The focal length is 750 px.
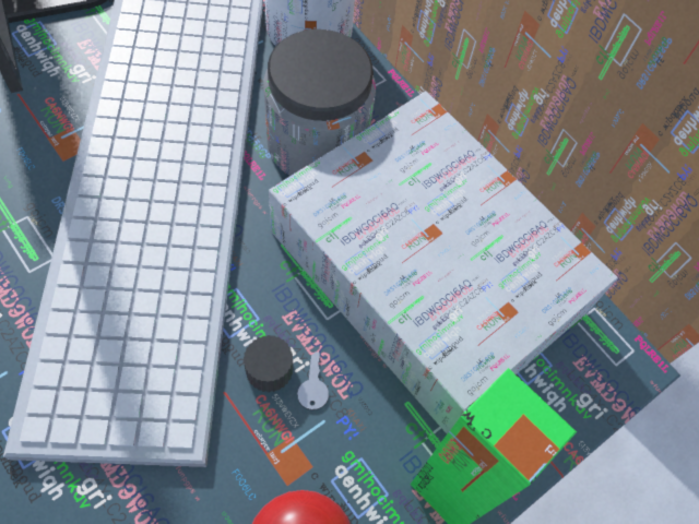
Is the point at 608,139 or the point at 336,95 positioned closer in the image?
the point at 336,95

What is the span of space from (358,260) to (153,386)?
16.6cm

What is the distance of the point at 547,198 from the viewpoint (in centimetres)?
121.8

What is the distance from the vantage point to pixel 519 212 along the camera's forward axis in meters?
0.549

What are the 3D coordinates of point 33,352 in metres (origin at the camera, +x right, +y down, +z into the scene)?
(-0.220, 0.063, 0.531)

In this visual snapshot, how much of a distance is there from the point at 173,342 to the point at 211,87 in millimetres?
229

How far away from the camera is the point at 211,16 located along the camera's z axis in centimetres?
67.6

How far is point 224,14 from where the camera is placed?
2.224 feet

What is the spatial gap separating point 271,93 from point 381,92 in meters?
0.144

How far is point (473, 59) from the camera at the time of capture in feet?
3.902

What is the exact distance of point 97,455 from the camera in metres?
0.502

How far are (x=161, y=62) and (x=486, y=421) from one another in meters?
0.446

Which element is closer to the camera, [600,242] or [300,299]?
[300,299]

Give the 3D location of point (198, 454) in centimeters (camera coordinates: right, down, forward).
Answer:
(-10.1, 12.9, 50.6)

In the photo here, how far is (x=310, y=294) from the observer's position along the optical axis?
57.9 centimetres

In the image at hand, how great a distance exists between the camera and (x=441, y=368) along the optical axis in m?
0.491

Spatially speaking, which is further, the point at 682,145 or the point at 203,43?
the point at 682,145
